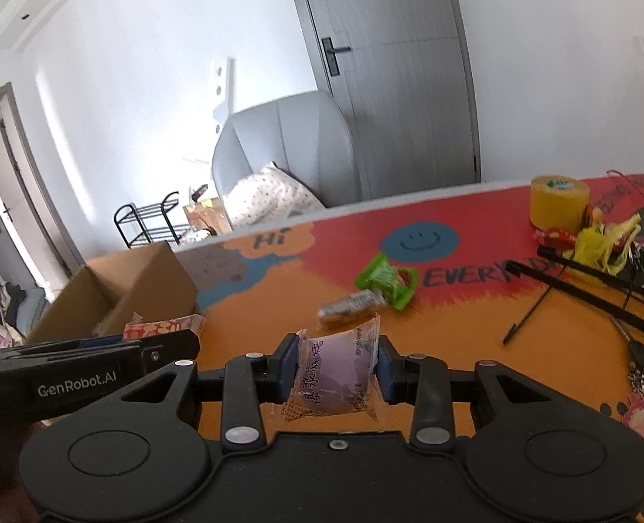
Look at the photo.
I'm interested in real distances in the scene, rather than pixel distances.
**Question:** what is distance between point column 333, row 408 and point column 123, row 254
No need to be exact.
**Answer:** 327mm

**Question:** what is distance between point column 214, row 436 and point column 464, row 513
No need to be exact.
**Answer:** 242mm

**Question:** what is distance between point column 412, row 134 and point column 570, row 412
No need to be exact.
**Answer:** 1911mm

**Question:** Out of point column 333, row 408 and point column 412, row 134, which is closer in?
**Answer:** point column 333, row 408

**Question:** distance from camera to point column 214, row 436? No need to be exact.
**Answer:** 225mm

**Question:** Find the difference in distance from the camera, point column 69, row 219 versus point column 570, row 412. No need to be exact.
**Answer:** 2186mm

**Question:** distance camera point column 123, row 254
No need to be exact.
**Answer:** 335mm

**Question:** depth from camera for point column 464, row 513
No need to be exact.
**Answer:** 34mm

